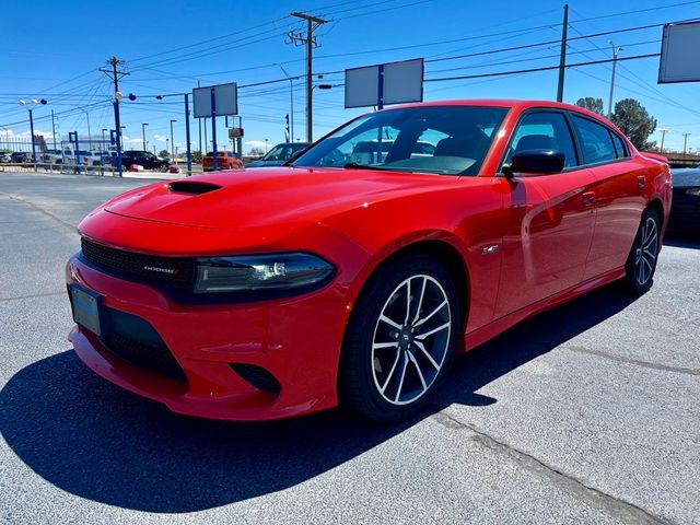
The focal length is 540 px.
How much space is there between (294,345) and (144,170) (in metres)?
48.0

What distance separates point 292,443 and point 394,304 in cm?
76

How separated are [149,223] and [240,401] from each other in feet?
2.77

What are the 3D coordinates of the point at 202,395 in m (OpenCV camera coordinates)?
(-0.57, 0.52, 2.10)

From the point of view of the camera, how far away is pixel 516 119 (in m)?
3.25

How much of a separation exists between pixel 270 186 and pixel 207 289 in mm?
762

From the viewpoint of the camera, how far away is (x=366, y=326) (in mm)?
2236

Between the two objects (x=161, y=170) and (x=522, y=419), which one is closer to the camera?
(x=522, y=419)

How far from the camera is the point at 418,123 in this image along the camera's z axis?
11.6ft

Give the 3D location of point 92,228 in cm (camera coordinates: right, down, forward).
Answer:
(-121, -16, 255)

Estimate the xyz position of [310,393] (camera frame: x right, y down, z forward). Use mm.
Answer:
(-159, 521, 2158)

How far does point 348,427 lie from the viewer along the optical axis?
8.30 ft

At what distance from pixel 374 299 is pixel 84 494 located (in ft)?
4.31

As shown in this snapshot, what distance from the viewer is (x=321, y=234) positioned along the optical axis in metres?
2.10

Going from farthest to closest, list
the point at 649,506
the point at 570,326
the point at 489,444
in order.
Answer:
the point at 570,326 > the point at 489,444 > the point at 649,506

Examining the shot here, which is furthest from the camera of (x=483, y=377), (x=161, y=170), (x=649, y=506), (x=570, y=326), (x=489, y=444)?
(x=161, y=170)

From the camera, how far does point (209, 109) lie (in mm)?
36594

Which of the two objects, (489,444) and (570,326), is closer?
(489,444)

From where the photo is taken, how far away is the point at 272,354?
2020 millimetres

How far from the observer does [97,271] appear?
236 cm

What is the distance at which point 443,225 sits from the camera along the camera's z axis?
2500mm

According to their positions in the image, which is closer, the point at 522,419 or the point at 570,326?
the point at 522,419

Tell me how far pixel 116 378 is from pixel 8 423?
66 centimetres
